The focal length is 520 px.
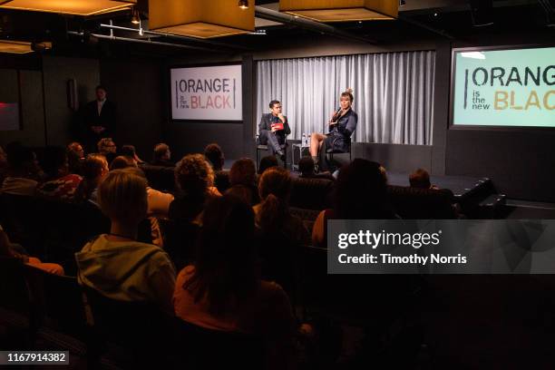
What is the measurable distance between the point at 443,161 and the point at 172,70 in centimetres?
663

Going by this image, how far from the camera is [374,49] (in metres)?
9.09

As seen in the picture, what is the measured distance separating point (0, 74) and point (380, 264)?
9.29 m

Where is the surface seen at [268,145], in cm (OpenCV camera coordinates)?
(-15, -69, 898)

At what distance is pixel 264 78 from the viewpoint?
420 inches

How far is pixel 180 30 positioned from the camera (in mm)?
5020

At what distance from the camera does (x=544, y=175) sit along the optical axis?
24.6 feet

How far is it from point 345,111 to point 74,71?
575cm

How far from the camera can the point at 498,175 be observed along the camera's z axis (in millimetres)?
7910

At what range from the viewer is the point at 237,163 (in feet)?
11.9

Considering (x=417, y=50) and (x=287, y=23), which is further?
(x=417, y=50)

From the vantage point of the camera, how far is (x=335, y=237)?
8.57 feet

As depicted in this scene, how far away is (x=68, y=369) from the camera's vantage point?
109 inches

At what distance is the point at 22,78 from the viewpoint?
981 centimetres

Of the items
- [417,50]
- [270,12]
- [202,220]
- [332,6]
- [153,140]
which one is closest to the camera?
[202,220]

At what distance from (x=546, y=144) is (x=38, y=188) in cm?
671

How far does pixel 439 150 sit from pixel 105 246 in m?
7.39

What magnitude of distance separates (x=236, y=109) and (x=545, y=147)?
19.9 ft

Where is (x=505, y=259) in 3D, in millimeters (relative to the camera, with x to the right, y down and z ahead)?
(2139, 702, 4852)

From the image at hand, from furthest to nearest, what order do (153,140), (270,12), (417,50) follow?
(153,140), (417,50), (270,12)

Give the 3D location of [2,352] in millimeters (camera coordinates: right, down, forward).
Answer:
(-1342, 816, 2521)

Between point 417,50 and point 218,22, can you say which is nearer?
point 218,22

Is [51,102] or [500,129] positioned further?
[51,102]
